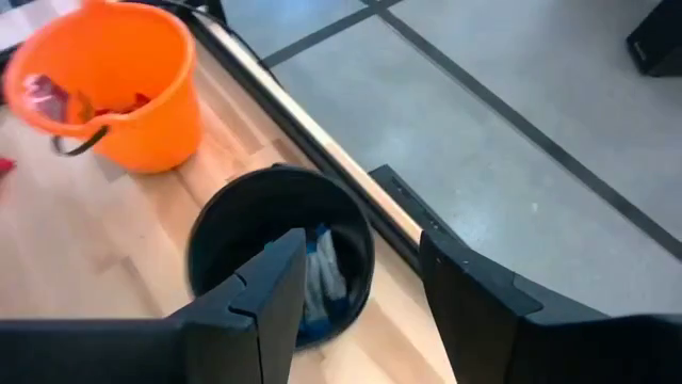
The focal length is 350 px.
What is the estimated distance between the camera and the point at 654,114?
156.5 cm

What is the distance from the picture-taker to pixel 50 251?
1.241 feet

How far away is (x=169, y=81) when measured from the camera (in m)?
0.420

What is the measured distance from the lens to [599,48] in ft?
5.737

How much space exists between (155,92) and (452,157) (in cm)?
122.0

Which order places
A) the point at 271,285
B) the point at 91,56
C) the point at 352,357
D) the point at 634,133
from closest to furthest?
the point at 271,285 < the point at 352,357 < the point at 91,56 < the point at 634,133

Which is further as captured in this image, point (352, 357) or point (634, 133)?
point (634, 133)

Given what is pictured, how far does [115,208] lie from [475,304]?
0.439 metres

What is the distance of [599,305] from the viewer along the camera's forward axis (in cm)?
117.6

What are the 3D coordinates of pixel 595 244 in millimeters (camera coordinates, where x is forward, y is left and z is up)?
(1279, -954, -206)

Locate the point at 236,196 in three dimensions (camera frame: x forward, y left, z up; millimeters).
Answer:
(302, 90, -6)

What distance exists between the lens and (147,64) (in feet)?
1.352

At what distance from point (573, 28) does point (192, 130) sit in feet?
7.053

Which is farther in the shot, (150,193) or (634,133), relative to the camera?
(634,133)

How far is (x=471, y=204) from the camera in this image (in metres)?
1.339

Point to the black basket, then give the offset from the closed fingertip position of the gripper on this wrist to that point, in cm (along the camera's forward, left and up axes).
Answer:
(234, 229), offset (21.6, 10.8, -1.9)

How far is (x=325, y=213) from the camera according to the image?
0.349 metres

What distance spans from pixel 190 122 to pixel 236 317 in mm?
372
